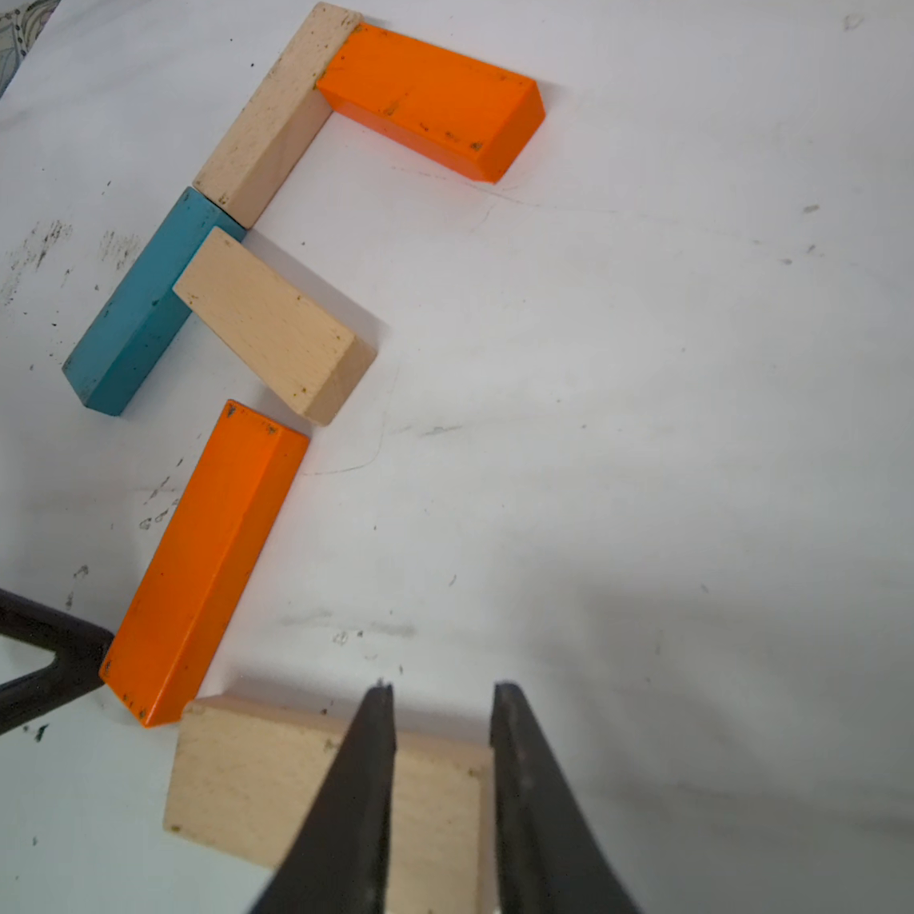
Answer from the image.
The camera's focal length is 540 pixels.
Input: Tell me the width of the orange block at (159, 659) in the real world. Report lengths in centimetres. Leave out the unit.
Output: 3.0
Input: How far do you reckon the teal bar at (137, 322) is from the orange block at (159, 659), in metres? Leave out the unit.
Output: 0.117
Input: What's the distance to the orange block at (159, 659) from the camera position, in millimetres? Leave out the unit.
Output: 155
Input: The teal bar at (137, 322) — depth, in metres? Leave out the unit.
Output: 0.207
